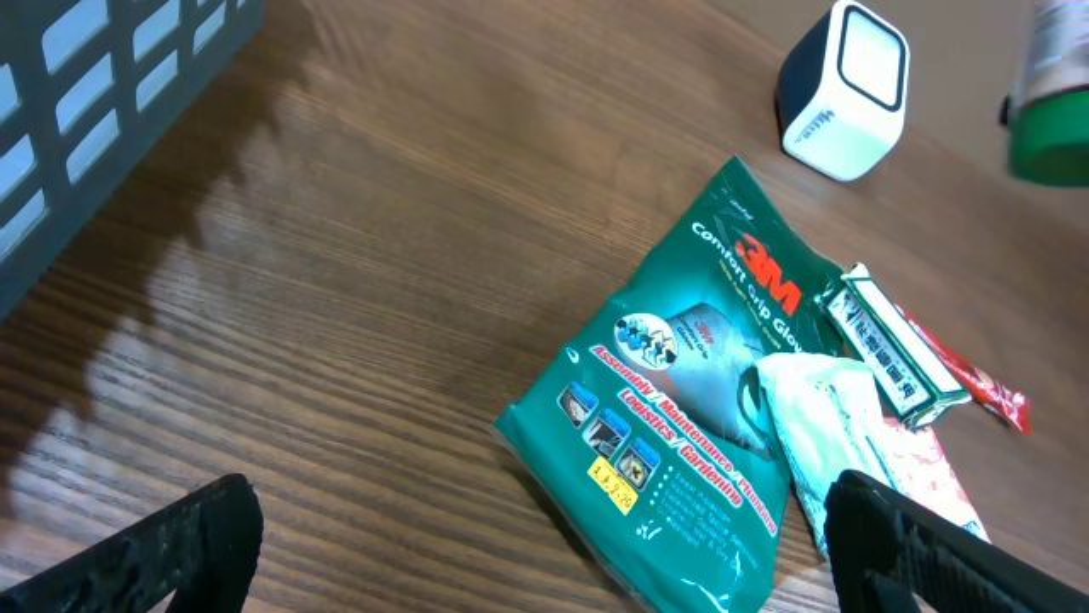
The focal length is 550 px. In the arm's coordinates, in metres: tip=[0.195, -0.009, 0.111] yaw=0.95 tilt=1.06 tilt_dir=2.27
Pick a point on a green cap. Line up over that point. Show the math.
Green cap: at (1049, 131)
Spot straight below the gripper: (391, 575)
Error right in the picture ≈ 0.252 m
Error up in the picture ≈ 0.190 m
Picture right, in the arm's axes = (cos(yaw), sin(yaw)) = (cos(0.95), sin(0.95)) = (0.582, 0.813)
Picture up, in the arm's axes = (-sin(yaw), cos(yaw)) = (-0.813, 0.582)
Move = error right × picture right + error up × picture up = 0.252 × (0.582, 0.813) + 0.190 × (-0.813, 0.582) = (-0.008, 0.315) m
New position = tip + move = (0.195, -0.009) + (-0.008, 0.315) = (0.187, 0.306) m
Length of the move = √((-0.008)² + 0.315²) = 0.315 m
Already lined up (within 0.02 m)? 0.315 ≥ 0.02, so no
